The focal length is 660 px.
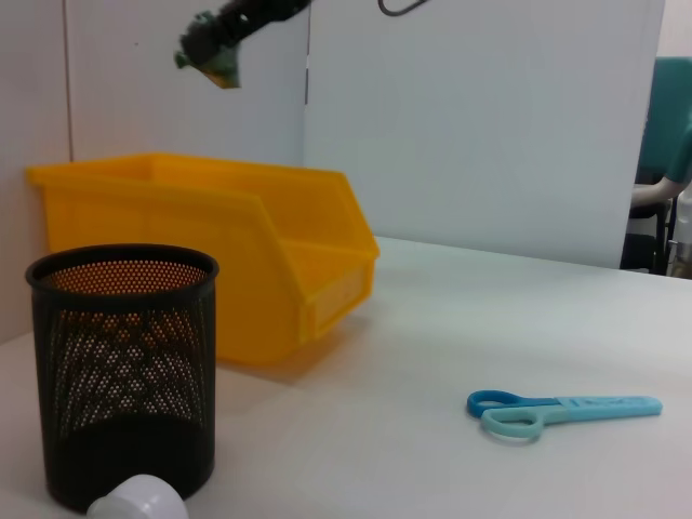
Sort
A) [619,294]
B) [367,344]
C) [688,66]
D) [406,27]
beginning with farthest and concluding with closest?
1. [688,66]
2. [406,27]
3. [619,294]
4. [367,344]

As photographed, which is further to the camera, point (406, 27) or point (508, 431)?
point (406, 27)

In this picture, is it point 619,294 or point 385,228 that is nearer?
point 619,294

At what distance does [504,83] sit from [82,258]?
574 mm

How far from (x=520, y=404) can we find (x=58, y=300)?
0.873 feet

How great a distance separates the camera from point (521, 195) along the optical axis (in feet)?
2.57

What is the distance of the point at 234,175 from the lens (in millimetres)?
546

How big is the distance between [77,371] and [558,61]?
0.64 metres

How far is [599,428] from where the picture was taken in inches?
15.42

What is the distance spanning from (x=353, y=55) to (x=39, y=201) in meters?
0.46

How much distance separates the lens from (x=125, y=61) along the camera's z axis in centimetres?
53.5

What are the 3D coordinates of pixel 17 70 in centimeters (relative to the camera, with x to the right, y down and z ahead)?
(-21.3, -12.7, 44.2)

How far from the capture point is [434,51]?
0.78 m

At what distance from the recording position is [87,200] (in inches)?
17.64

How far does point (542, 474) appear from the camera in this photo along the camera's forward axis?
0.34m

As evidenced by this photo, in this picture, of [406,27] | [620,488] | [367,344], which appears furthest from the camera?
[406,27]

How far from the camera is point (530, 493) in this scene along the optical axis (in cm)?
32.4

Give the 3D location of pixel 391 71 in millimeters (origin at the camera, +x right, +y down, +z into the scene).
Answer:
(64, -231, 801)

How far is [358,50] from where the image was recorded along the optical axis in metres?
0.81

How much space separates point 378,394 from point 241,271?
0.12 meters

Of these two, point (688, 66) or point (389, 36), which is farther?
point (688, 66)

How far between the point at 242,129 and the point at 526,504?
52.0 centimetres

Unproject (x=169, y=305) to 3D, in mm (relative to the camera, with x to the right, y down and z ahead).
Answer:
(-70, 18, 275)
